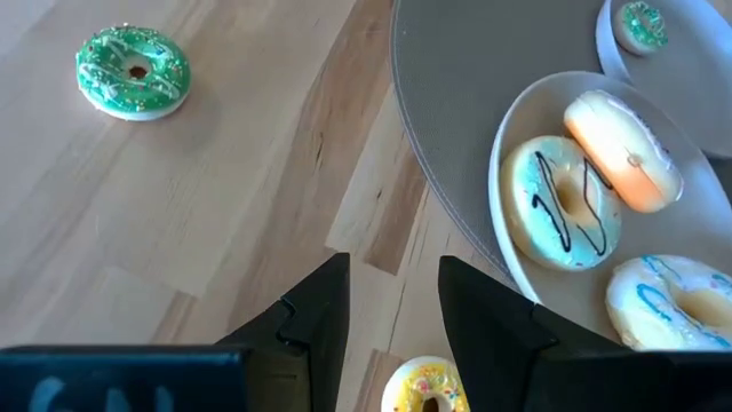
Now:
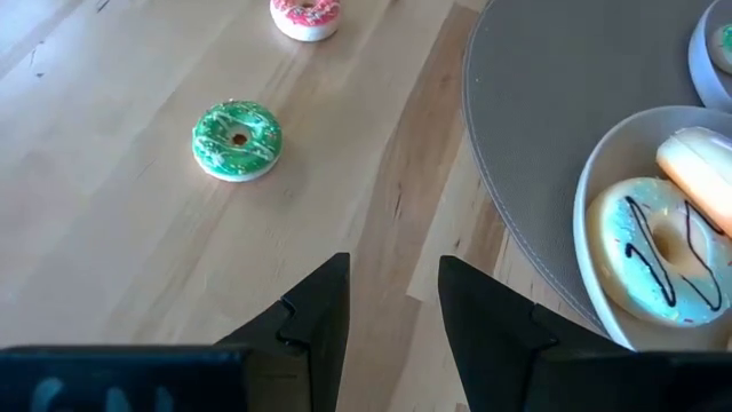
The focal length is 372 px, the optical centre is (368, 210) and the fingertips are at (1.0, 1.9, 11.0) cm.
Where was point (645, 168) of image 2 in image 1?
[553, 127]
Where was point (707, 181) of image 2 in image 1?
[604, 141]
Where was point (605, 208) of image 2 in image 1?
[517, 162]
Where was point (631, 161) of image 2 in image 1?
[542, 119]
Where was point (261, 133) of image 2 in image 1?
[164, 66]
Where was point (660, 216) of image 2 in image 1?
[563, 172]
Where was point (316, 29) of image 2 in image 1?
out of view
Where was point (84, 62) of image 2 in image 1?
out of view
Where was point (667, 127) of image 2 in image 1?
[574, 90]
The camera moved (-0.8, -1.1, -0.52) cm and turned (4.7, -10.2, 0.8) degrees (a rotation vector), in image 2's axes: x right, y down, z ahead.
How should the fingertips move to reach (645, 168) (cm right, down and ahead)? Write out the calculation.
Match in image 1: (553, 127)
Lens distortion: small
Without the rotation = (553, 127) rotated by (-4.7, 10.2, -0.8) degrees = (640, 148)
Shift in y = 148 - 168 = -20 px
Pixels from centre = 148 - 210 = -62 px
Depth = (focal length * move down - pixels from centre * move ahead) / shift = (372 * (-1.1) - (-62) * (-0.52)) / (-20) = (-409.2 - 32.24) / (-20) = -441.44 / (-20) = 22.1 cm
Right of the camera ~ 16.7 cm
Down from the camera ~ -2.5 cm
Offset = (right, down, depth) - fingertips = (16.7, -2.5, 22.1) - (1.0, 1.9, 11.0) = (15.7, -4.4, 11.1) cm
Between the fingers? no
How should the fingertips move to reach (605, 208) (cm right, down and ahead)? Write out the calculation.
Match in image 1: (517, 162)
Lens distortion: small
Without the rotation = (517, 162) rotated by (-4.7, 10.2, -0.8) degrees = (599, 187)
Shift in y = 187 - 208 = -21 px
Pixels from centre = 187 - 210 = -23 px
Depth = (focal length * move down - pixels from centre * move ahead) / shift = (372 * (-1.1) - (-23) * (-0.52)) / (-21) = (-409.2 - 11.96) / (-21) = -421.16 / (-21) = 20.1 cm
Right of the camera ~ 13.0 cm
Down from the camera ~ -0.1 cm
Offset = (right, down, depth) - fingertips = (13.0, -0.1, 20.1) - (1.0, 1.9, 11.0) = (12.0, -2.0, 9.1) cm
Between the fingers? no
